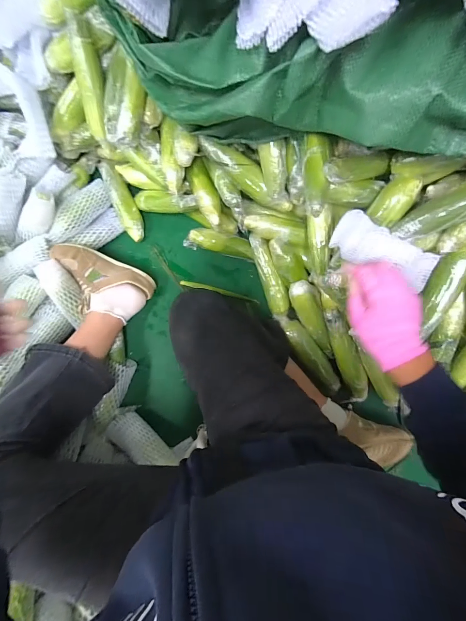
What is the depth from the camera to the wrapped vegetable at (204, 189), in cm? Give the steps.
Opposite edges: (193, 162), (219, 226)
Actual span across the line of sight ≈ 15.9 cm
Span in pixels = sqrt((219 - 193)^2 + (226 - 162)^2) = 69 px
Focal length ≈ 290 px
Distance from the camera = focal length * actual span / span in pixels = 290 * 15.9 / 69 = 66.8 cm
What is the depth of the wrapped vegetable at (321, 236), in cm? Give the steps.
Opposite edges: (323, 208), (323, 275)
Actual span across the line of sight ≈ 13.9 cm
Span in pixels = 275 - 208 = 67 px
Distance from the camera = focal length * actual span / span in pixels = 290 * 13.9 / 67 = 60.2 cm
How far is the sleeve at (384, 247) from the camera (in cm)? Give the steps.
Opposite edges: (336, 226), (428, 279)
Actual span across the line of sight ≈ 19.3 cm
Span in pixels = sqrt((428 - 336)^2 + (279 - 226)^2) = 106 px
Distance from the camera = focal length * actual span / span in pixels = 290 * 19.3 / 106 = 52.8 cm
